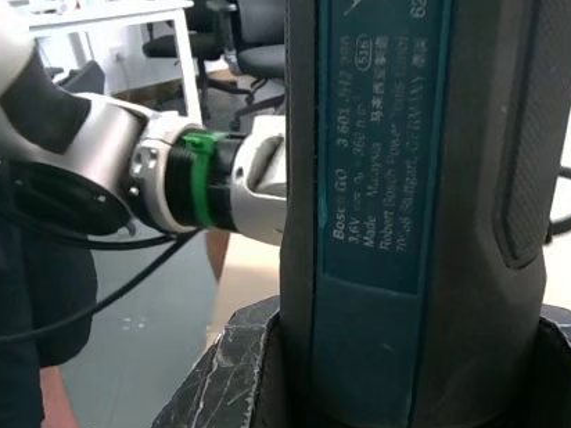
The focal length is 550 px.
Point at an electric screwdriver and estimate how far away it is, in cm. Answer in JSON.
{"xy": [437, 32], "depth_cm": 5.6}
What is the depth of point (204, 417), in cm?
6.2
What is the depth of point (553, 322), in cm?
7.8
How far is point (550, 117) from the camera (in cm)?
6.2
